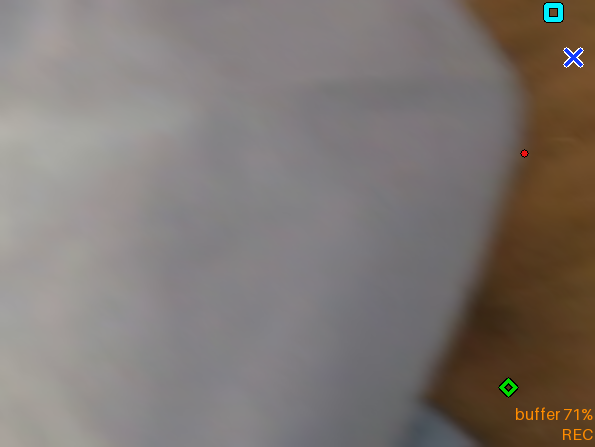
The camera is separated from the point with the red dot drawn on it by 22.0 centimetres.
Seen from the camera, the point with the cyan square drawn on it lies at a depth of 21.8 centimetres.
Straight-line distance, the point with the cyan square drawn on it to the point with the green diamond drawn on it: 9.6 centimetres.
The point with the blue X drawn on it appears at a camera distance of 21.6 centimetres.
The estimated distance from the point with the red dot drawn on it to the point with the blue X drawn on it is 2.7 centimetres.
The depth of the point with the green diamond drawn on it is 21.9 centimetres.
